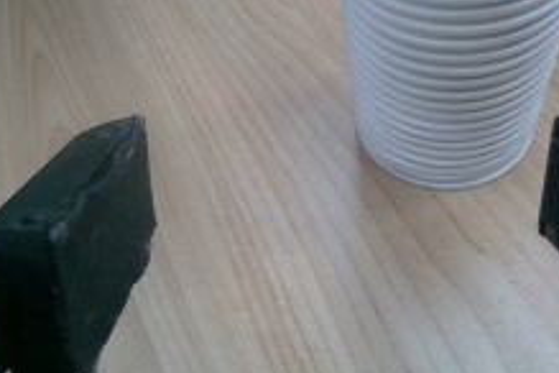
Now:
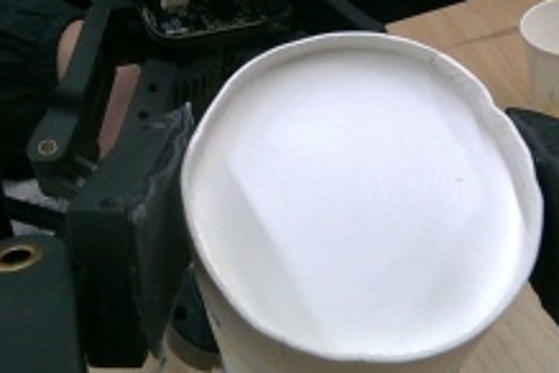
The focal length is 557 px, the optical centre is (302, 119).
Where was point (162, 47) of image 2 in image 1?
out of view
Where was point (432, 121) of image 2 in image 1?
out of view
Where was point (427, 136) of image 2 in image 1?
out of view
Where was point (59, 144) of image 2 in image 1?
moved
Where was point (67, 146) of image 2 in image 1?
moved
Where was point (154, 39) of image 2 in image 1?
out of view
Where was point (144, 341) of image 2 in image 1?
on the gripper
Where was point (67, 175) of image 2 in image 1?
moved
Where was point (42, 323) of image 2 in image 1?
on the gripper
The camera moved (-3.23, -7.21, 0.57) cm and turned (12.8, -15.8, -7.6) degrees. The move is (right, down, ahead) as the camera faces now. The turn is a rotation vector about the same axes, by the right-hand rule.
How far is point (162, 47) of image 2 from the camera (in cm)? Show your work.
Same point in image 1: out of view, so can't triangulate
Depth by eye ~ 16.7 cm
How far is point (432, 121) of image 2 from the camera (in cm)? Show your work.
Same point in image 1: out of view, so can't triangulate
Depth by eye ~ 8.7 cm
